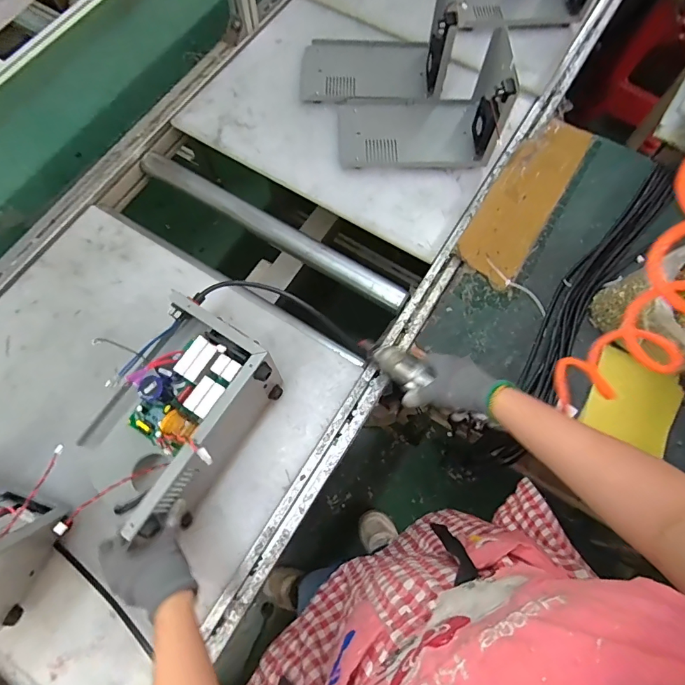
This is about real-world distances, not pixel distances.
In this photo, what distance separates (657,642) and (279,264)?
35.53 inches

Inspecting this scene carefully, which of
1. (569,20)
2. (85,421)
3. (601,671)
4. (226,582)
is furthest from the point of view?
(569,20)

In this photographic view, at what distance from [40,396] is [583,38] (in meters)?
1.275

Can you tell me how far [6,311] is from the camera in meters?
0.728

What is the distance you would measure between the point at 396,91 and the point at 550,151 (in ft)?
1.079

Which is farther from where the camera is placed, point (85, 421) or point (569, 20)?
point (569, 20)

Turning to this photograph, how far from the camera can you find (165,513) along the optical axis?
0.529m

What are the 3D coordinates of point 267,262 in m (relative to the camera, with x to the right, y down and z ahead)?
(-0.174, -0.186, 1.013)

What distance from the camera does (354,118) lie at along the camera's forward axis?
850 millimetres

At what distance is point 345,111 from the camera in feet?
2.836

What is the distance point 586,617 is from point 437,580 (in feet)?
0.767

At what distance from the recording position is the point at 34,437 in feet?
2.162

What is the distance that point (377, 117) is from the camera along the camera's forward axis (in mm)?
843

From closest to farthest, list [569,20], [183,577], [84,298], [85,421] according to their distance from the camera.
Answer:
[183,577]
[85,421]
[84,298]
[569,20]

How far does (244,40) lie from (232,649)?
55.14 inches

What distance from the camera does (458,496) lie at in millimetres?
1322

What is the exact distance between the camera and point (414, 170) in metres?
0.837

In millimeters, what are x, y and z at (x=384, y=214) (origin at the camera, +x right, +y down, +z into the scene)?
(77, -233, 791)

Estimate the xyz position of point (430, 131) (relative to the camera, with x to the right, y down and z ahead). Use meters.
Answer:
(0.171, -0.412, 0.850)

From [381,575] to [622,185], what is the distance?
81.2 cm

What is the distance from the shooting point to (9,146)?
0.837 meters

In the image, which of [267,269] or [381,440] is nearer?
[267,269]

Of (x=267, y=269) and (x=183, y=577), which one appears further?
(x=267, y=269)
